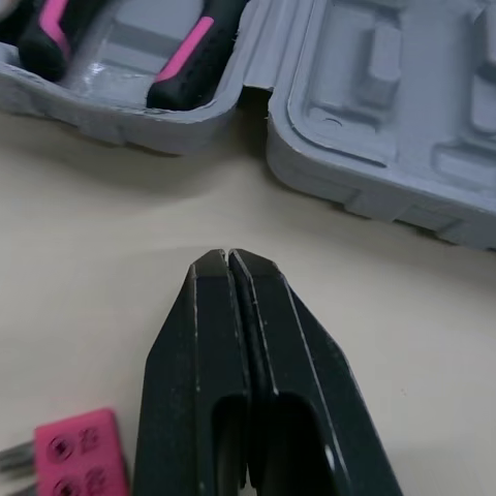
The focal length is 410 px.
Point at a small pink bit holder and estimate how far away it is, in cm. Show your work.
Location: (81, 455)
Edge pixels: (34, 462), (122, 451)
Apparent size = √((122 − 34)² + (462 − 451)²) = 89 px
True size ≈ 1.7 cm
Distance = focal length × true size / apparent size = 410 × 1.7 / 89 = 7.8 cm
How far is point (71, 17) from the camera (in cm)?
11.4
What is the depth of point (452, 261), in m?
0.111
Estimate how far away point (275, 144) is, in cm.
10.4
